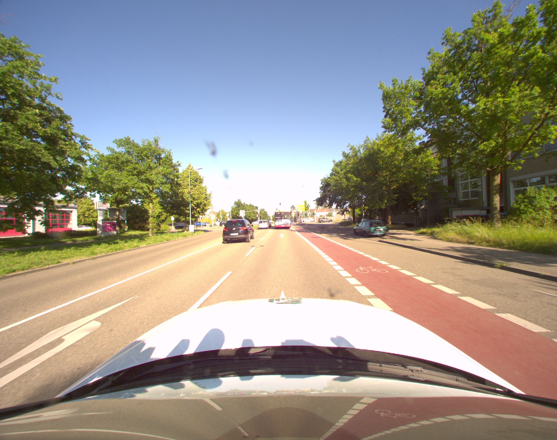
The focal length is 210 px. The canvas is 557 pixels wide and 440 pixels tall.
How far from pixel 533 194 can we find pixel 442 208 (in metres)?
11.1

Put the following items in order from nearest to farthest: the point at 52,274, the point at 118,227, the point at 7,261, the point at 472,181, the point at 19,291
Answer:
the point at 19,291 < the point at 52,274 < the point at 7,261 < the point at 472,181 < the point at 118,227

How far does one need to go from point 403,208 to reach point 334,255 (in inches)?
918

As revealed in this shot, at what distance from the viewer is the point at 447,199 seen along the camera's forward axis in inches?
838

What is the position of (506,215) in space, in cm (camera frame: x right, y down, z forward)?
(1374, -22, 1276)

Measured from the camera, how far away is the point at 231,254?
9712mm

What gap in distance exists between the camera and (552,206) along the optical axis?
11.9 m

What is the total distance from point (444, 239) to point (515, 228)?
10.6 feet

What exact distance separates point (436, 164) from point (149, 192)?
2847 cm

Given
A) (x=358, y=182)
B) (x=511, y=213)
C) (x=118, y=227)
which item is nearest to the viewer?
(x=511, y=213)

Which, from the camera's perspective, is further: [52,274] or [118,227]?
[118,227]

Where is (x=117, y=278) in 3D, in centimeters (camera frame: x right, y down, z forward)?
(-487, 174, 615)

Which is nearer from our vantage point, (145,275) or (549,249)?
(145,275)

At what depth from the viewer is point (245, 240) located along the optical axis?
14086mm

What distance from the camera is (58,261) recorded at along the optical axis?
8.82 meters

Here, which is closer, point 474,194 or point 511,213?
point 511,213

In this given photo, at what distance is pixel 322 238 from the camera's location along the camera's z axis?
16.6m

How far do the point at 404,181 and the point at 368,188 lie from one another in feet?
25.8

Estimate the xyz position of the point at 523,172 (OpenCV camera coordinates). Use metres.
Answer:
(20.11, -3.81, 17.37)

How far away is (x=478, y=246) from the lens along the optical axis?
9576mm

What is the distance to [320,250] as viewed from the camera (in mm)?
10229

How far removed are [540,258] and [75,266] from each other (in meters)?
17.1

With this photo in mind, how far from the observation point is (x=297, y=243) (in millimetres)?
12997
